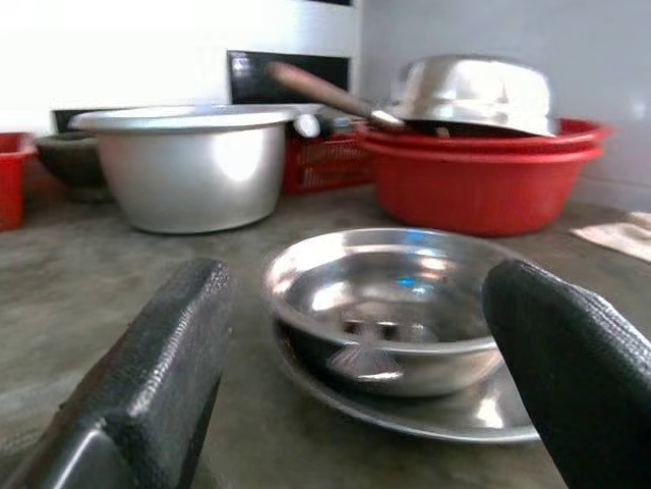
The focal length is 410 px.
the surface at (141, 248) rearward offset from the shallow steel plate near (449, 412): 22.6cm.
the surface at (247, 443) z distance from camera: 18.7cm.
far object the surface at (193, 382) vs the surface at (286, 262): The surface at (286, 262).
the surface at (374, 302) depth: 28.3cm.
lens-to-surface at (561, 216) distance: 52.0cm.
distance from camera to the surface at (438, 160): 40.4cm.
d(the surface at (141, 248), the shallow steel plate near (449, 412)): 34.0cm.
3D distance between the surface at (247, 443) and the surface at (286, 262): 10.1cm.
